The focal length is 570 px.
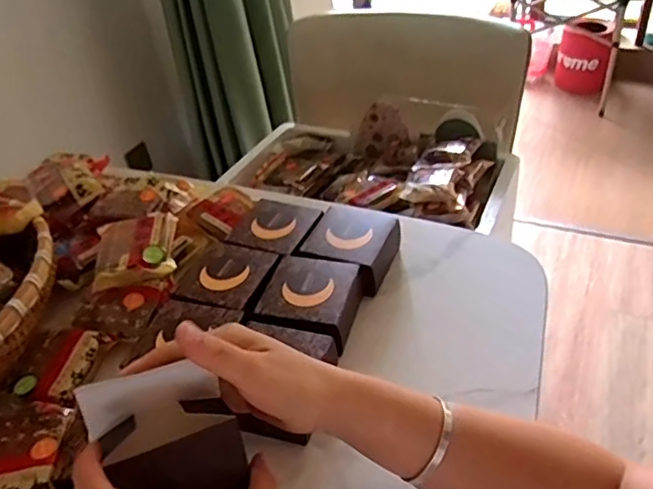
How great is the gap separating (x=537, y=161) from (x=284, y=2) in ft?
3.31

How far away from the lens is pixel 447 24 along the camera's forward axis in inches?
38.73

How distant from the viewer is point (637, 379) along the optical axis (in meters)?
1.38

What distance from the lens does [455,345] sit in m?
0.58

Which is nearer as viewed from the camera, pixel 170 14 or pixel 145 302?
pixel 145 302

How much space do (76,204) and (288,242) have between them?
28.0 cm

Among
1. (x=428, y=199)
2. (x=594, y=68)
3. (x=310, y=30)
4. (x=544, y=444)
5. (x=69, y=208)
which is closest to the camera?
(x=544, y=444)

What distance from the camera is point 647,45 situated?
223.0 centimetres

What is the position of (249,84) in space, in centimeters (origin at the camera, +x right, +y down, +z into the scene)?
(-18.2, -38.5, 139.4)

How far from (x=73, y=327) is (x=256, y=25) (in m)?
1.00

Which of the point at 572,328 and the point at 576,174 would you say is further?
the point at 576,174

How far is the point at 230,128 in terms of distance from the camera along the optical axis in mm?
1456

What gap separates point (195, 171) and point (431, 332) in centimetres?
143.3

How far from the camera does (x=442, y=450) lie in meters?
0.39

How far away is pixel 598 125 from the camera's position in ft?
6.63

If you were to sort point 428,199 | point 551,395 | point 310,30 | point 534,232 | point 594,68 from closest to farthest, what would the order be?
1. point 428,199
2. point 310,30
3. point 551,395
4. point 534,232
5. point 594,68

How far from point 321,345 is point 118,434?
0.626ft

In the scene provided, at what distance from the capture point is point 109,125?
1698 mm

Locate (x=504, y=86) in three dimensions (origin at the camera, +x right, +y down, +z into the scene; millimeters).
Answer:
(292, -257, 920)

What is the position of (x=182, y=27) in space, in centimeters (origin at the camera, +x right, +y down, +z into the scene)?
(-34.2, -51.9, 139.6)

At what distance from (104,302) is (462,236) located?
0.40 metres

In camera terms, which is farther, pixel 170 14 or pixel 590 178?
pixel 590 178

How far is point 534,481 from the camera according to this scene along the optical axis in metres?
0.38
